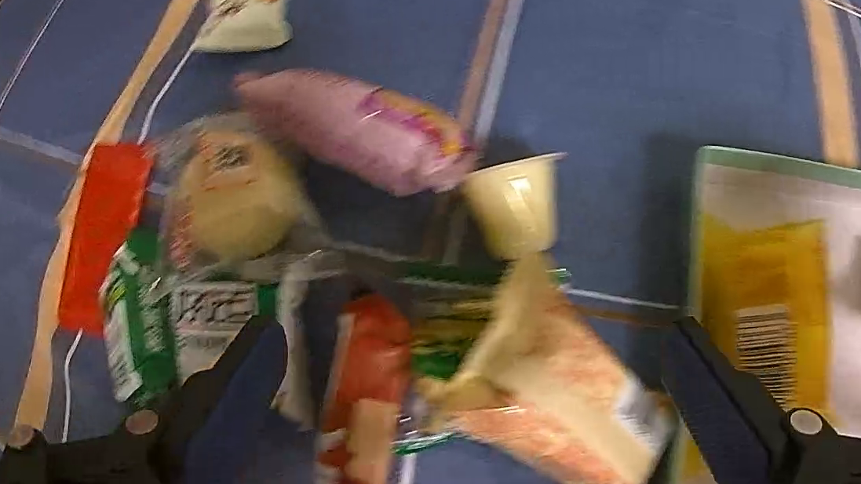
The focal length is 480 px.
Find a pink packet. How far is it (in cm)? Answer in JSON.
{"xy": [353, 136], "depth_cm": 17.9}
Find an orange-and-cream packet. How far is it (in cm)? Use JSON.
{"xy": [549, 387], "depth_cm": 12.4}
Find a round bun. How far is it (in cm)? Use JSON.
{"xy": [233, 199], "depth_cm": 17.3}
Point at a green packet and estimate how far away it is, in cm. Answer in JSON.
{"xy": [158, 325], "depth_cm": 16.8}
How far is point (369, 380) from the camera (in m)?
0.15
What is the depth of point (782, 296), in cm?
14.3
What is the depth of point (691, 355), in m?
0.09
